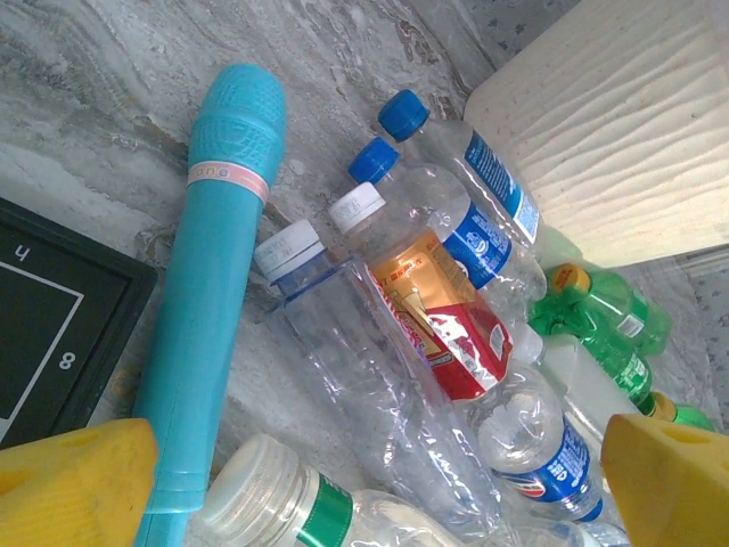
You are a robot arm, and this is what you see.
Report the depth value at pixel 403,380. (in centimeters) I'd say 21.0 centimeters.
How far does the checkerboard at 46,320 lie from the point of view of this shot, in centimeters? I'd say 13.6 centimeters.
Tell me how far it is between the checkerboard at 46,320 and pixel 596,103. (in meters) ~0.337 meters
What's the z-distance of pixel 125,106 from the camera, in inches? I'd say 8.5 inches.
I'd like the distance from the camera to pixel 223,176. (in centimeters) Somewhere near 19.7 centimeters.
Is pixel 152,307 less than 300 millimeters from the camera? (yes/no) yes
